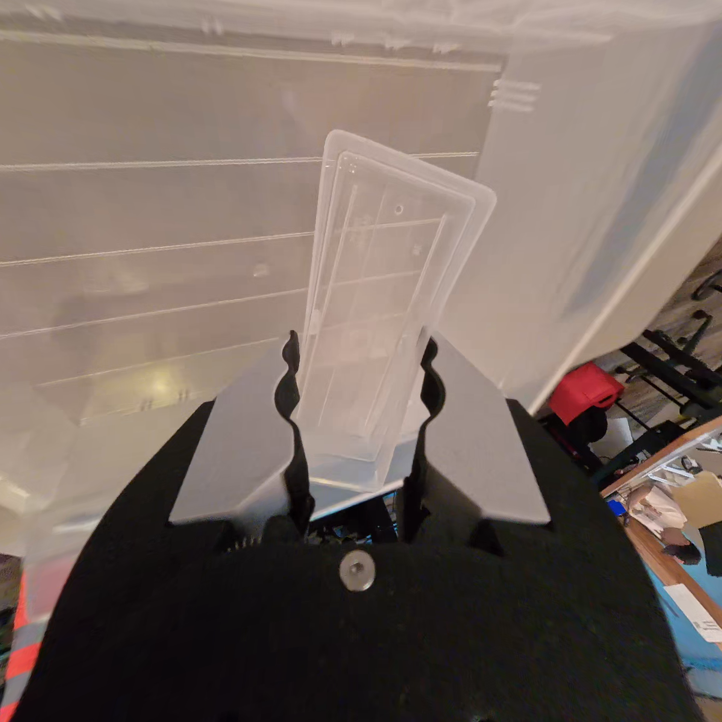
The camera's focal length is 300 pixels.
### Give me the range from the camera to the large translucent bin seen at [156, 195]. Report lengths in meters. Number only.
0.132

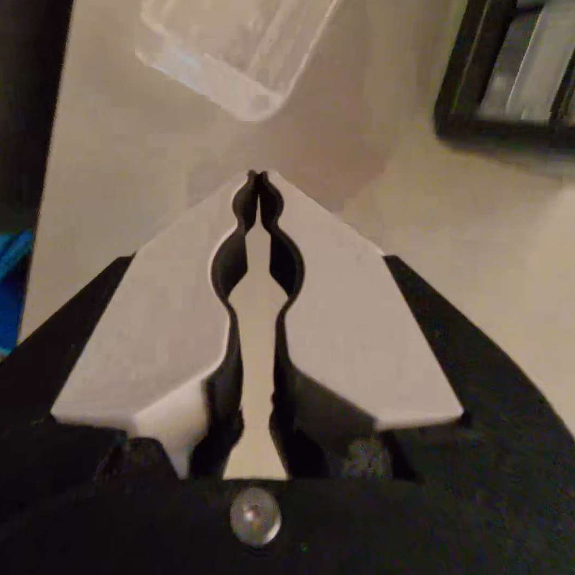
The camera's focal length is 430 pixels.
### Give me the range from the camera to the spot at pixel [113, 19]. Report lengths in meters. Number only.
0.146

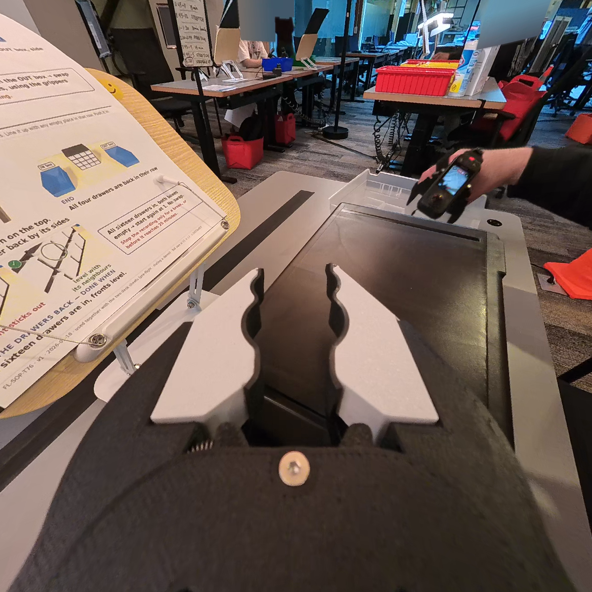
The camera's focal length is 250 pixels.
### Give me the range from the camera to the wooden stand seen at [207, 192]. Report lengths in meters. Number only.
0.342

